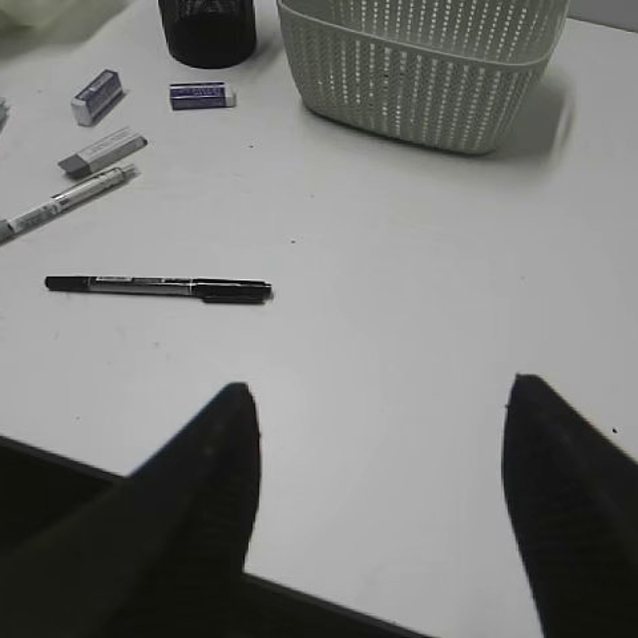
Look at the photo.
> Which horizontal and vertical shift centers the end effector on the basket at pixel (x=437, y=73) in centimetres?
right: 4.2, then up: 2.5
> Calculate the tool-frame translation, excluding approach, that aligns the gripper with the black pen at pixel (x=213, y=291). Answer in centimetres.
left: 10.3, then down: 9.3
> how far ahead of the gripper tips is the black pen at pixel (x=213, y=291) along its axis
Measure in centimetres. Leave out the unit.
27.4
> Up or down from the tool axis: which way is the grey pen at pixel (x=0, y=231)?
down
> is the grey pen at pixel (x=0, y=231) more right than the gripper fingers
nope
